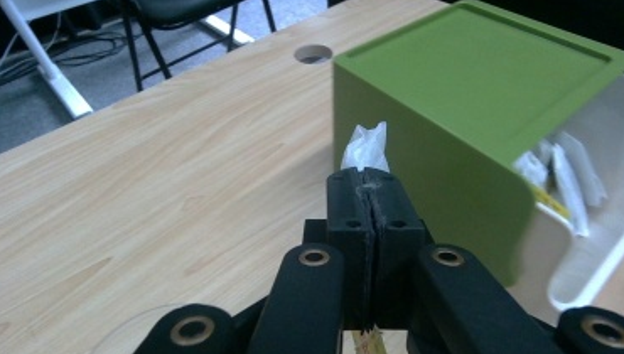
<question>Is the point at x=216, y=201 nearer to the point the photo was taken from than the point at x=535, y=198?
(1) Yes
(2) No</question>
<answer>2</answer>
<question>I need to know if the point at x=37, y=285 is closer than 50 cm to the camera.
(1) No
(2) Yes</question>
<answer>2</answer>
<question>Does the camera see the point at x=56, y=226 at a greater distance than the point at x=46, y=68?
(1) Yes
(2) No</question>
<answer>2</answer>
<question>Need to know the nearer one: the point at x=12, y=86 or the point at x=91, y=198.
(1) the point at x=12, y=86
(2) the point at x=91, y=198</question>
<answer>2</answer>
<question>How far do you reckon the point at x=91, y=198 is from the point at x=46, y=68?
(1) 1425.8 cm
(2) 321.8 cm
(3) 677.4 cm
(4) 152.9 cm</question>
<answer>4</answer>
